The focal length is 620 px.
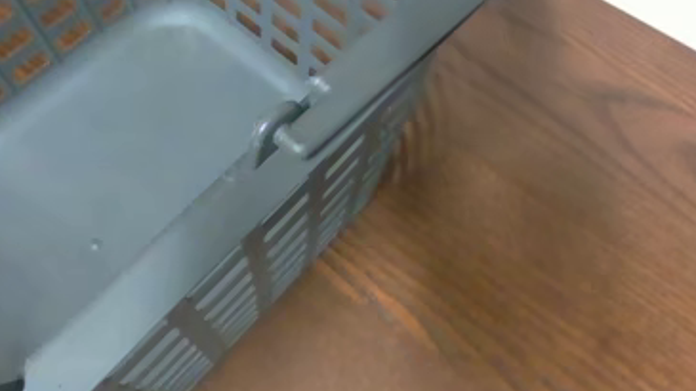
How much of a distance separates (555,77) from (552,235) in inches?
5.65

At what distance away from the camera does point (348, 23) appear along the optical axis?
1.250 feet

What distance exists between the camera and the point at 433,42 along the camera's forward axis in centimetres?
17.3

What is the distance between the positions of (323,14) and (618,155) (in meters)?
0.26

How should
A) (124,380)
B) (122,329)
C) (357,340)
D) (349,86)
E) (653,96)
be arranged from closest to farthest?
(122,329), (349,86), (124,380), (357,340), (653,96)

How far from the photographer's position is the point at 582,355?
41.7 centimetres

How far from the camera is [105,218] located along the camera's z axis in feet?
1.39

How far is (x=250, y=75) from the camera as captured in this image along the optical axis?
47.4 centimetres

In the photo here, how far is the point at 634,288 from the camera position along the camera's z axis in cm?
43.8

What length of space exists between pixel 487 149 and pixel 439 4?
31.7 cm

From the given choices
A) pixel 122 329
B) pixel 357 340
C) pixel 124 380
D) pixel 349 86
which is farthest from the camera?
pixel 357 340

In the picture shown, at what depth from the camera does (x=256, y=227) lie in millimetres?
155

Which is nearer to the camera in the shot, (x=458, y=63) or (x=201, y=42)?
(x=201, y=42)

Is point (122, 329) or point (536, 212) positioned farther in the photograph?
point (536, 212)

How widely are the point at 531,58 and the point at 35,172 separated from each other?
0.39m

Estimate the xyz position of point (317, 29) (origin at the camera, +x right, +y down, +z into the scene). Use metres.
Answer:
(-0.020, -0.109, 0.416)

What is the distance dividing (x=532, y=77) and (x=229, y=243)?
42.0cm

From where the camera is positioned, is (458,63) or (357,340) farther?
(458,63)

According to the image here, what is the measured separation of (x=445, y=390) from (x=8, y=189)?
12.64 inches

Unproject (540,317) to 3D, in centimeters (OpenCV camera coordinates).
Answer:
(13.6, 8.6, 42.7)

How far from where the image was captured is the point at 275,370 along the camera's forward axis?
0.41 metres

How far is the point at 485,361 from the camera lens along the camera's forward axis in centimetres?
41.4

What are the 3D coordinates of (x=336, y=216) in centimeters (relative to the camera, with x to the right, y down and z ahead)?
(-0.6, 1.2, 35.5)
